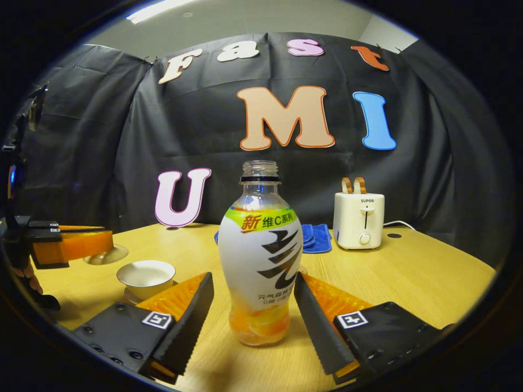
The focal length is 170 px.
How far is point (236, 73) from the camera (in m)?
0.578
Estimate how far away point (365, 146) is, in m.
0.518
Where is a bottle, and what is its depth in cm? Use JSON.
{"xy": [261, 234], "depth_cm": 10.6}
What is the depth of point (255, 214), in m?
0.111
